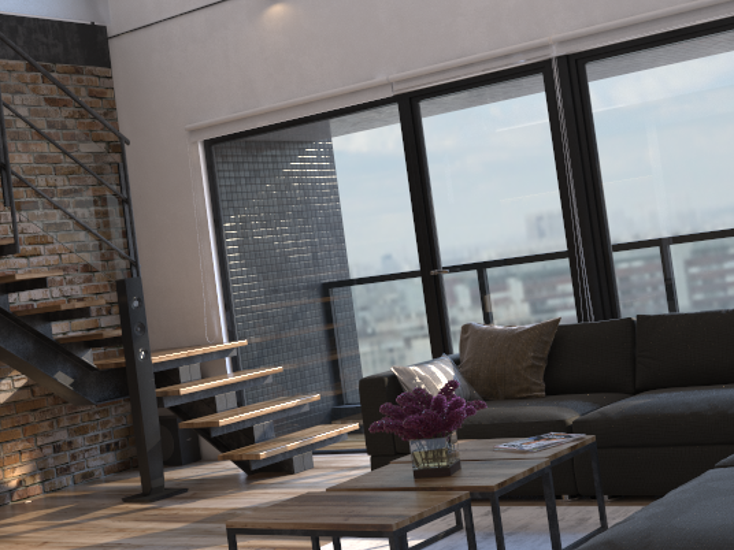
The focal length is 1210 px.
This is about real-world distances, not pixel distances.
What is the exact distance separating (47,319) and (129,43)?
215 cm

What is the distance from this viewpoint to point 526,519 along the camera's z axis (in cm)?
485

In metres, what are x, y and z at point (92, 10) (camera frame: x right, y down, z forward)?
(-1.82, -1.76, 8.05)

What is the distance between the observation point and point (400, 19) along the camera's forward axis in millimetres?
6814

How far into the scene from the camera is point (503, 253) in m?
6.64

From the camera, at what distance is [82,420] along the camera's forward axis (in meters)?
7.74

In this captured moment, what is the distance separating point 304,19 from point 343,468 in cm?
264

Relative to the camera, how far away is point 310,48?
721 centimetres

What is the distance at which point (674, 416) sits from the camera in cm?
476

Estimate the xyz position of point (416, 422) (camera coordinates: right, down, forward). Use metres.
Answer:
(0.16, 0.48, 3.98)

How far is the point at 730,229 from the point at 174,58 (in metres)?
3.82

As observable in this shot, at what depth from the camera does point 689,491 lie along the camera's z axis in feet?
10.5

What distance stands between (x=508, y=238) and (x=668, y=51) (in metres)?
1.34

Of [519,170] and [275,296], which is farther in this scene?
[275,296]

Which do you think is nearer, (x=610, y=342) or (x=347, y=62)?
(x=610, y=342)

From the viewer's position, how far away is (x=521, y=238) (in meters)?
6.57

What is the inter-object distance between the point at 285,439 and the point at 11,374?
1.74 metres

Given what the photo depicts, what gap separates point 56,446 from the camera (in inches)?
298

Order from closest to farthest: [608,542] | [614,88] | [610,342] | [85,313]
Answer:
[608,542] → [610,342] → [614,88] → [85,313]

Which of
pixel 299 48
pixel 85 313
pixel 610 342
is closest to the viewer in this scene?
pixel 610 342

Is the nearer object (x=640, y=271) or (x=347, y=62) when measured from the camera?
(x=640, y=271)

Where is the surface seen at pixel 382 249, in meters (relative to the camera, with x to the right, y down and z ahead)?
(0.09, -0.15, 7.10)

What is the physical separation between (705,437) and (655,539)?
199 cm
